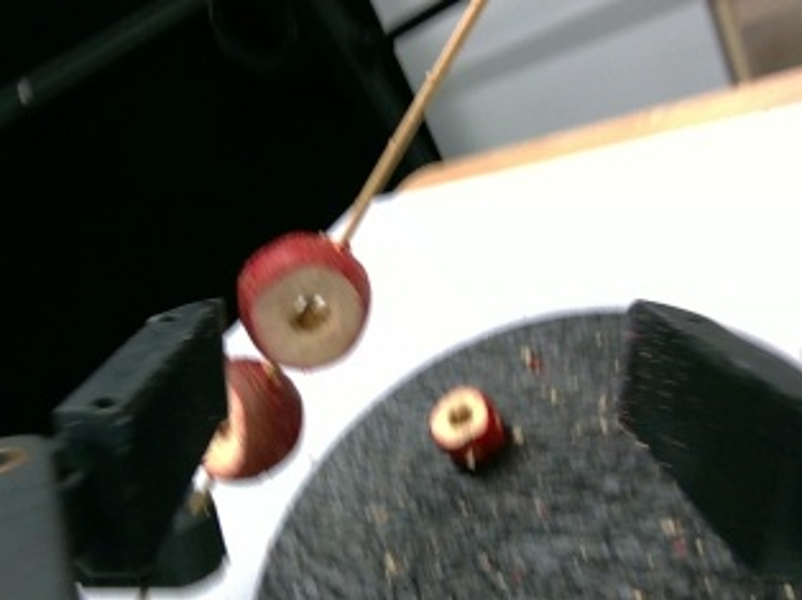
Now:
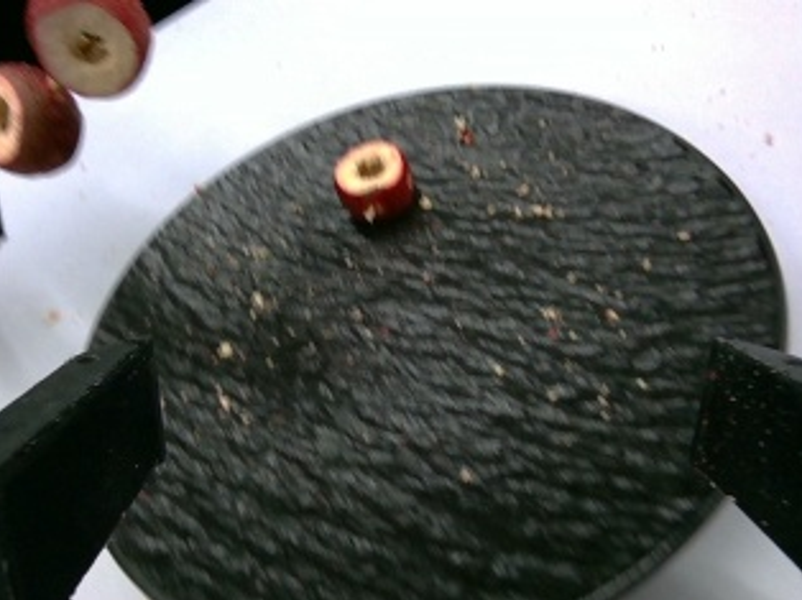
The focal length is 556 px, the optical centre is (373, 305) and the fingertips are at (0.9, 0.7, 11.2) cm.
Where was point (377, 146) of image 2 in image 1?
[461, 394]
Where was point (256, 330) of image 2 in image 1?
[395, 593]
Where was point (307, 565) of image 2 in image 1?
out of view
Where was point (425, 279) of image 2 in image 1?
[538, 509]
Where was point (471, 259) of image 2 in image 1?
[575, 479]
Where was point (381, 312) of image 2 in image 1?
[507, 553]
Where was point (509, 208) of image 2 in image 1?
[595, 422]
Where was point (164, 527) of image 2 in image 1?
out of view
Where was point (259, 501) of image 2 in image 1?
out of view
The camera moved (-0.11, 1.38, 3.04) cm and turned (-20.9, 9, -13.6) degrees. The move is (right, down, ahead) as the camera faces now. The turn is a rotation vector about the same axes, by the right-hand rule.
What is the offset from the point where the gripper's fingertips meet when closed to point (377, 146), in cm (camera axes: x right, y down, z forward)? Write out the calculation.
In image 1: (461, 394)
Lens distortion: small
With the camera's turn undone = (461, 394) rotated by (20.9, -9, 13.6) degrees = (374, 198)
Shift in y = 198 - 146 = 52 px
Pixels from centre = 198 - 305 = -107 px
Depth = (focal length * move down - pixels from centre * move ahead) / shift = (556 * 1.38 - (-107) * 3.04) / 52 = (767.28 - (-325.28)) / 52 = 1092.56 / 52 = 21.0 cm
Right of the camera = (x - centre x) * depth / focal length = (377 - 373) * 21.0 / 556 = 0.2 cm
Down from the camera = (y - centre y) * depth / focal length = (146 - 305) * 21.0 / 556 = -6.0 cm
From the fingertips = (right, down, depth) - fingertips = (0.2, -6.0, 21.0) - (0.9, 0.7, 11.2) = (-0.7, -6.7, 9.8) cm
Would the fingertips close on that exact spot? no
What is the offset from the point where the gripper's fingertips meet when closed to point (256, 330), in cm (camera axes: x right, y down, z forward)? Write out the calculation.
In image 1: (395, 593)
Lens distortion: small, but the point shifts too little to triangulate reliably
Depth by eye: about 19.2 cm
Right of the camera = (x - centre x) * depth / focal length = (256 - 373) * 19.2 / 556 = -4.0 cm
Down from the camera = (y - centre y) * depth / focal length = (330 - 305) * 19.2 / 556 = 0.9 cm
From the fingertips = (right, down, depth) - fingertips = (-4.0, 0.9, 19.2) - (0.9, 0.7, 11.2) = (-4.9, 0.2, 8.0) cm
Would the fingertips close on that exact spot? no
